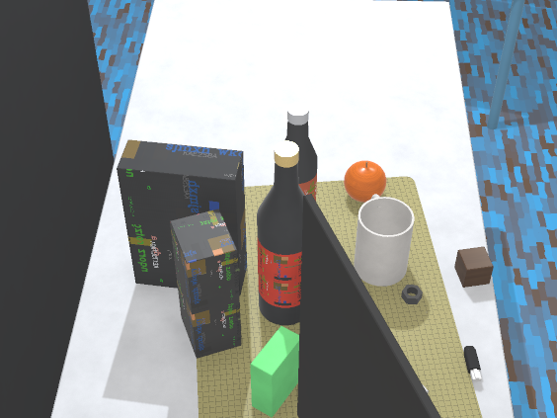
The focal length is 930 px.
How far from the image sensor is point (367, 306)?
30.46 inches

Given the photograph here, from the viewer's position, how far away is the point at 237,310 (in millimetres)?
1234

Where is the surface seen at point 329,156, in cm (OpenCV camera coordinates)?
(8.6, -8.8, 156.9)

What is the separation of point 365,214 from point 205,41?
62.2 cm

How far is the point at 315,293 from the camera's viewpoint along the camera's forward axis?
91.4cm

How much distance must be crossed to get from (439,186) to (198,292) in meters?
0.518

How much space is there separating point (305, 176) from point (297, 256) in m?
0.171

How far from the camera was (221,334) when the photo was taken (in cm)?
125.8

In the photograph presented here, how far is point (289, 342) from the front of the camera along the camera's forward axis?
117.8 centimetres

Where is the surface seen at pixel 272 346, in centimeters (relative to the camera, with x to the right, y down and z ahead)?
(-0.8, 17.3, 117.3)

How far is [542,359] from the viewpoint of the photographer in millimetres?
2009

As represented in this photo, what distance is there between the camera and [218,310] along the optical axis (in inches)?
48.04

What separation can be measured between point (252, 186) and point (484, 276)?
40.1 centimetres

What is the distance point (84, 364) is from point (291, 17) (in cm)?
88.9

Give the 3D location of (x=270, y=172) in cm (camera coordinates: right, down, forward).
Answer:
(-1.4, -6.1, 154.2)

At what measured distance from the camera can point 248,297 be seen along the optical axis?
1.352 m

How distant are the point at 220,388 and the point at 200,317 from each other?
4.10 inches

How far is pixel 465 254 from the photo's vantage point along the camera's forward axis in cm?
136.0
